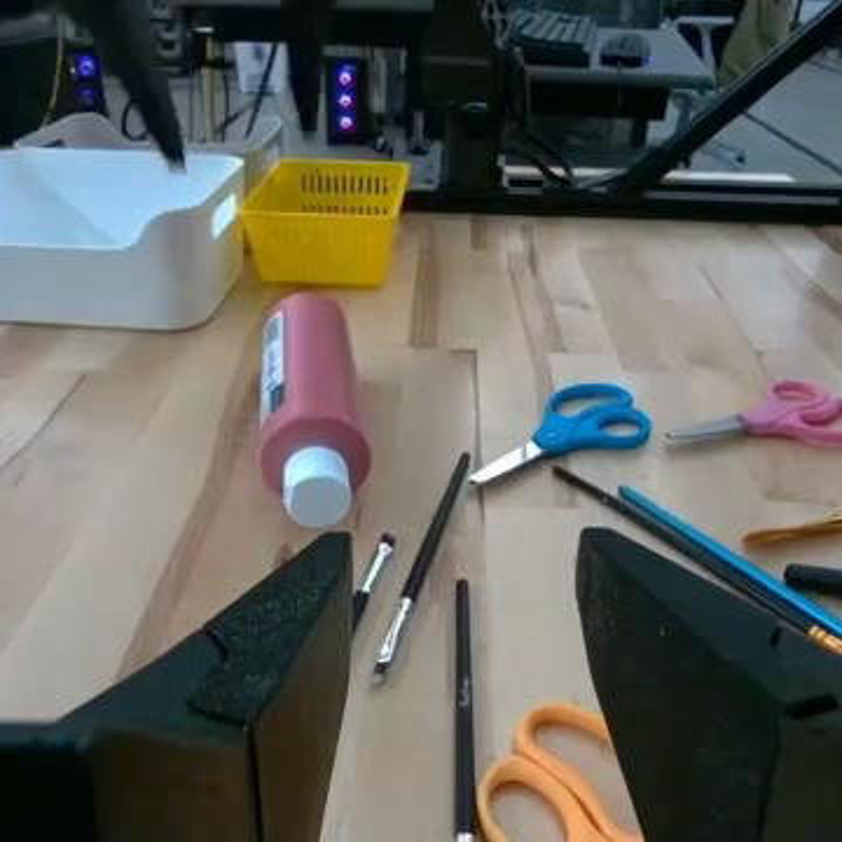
[request] Starting a slow upward pan at the bottom of the picture, which would a viewer see before the other: the orange scissors near (529, 768) or the blue scissors near (583, 431)?
[reply] the orange scissors
[request] If a portrait-mode effect kept the foreground crisp and blurred the background, which of the orange scissors near (529, 768) or the blue scissors near (583, 431) would end up sharper?
[reply] the orange scissors
[request] Which of the blue scissors near (583, 431) or the orange scissors near (529, 768) could the wrist camera touch with a longer straight move?
[reply] the blue scissors
[request] If you stood beside the camera facing the same way as the lens, which side is the blue scissors near (583, 431) on, right or left?
[reply] right
[request] A point further along the ray from the white cap near (316, 478) past the orange scissors near (529, 768) lies on which side of the orange scissors near (529, 768), left or right?
[reply] right
